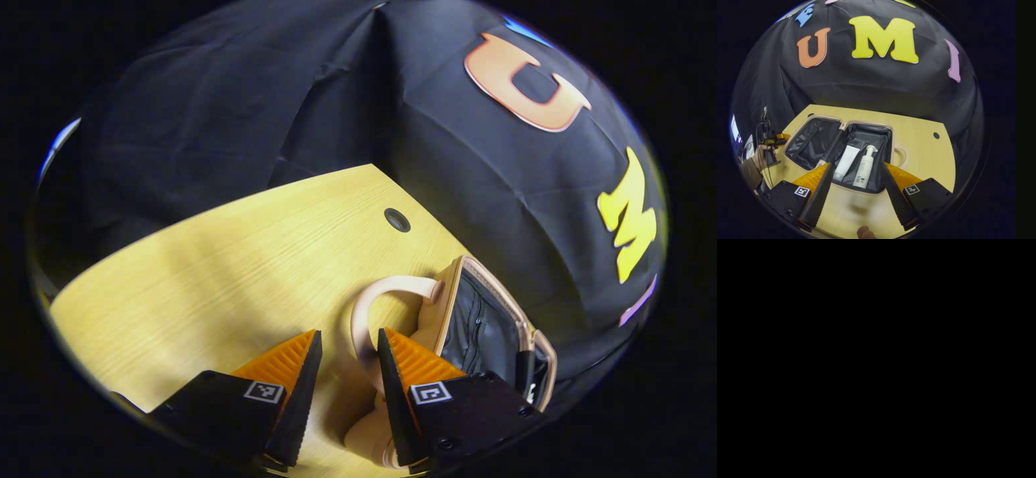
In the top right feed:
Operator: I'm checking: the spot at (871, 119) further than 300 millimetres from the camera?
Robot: Yes.
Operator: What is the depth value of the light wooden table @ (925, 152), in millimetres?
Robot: 468 millimetres.
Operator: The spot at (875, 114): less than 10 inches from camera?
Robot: No.
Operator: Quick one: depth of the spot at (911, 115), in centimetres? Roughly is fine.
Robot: 74 centimetres.
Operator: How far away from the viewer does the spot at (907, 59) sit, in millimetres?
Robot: 492 millimetres.
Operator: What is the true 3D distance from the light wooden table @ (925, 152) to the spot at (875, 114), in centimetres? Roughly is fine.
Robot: 40 centimetres.
